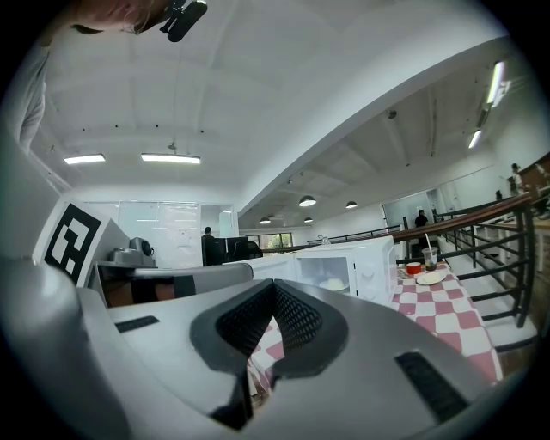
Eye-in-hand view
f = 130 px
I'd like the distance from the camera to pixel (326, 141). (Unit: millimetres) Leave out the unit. 1340
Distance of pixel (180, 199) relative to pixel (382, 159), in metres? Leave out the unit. 6.083
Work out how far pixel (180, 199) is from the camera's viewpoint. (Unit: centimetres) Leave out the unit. 304.7
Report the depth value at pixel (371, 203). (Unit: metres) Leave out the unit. 4.348
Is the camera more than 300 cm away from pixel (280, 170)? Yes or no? No.
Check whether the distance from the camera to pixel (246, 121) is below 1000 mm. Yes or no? No.
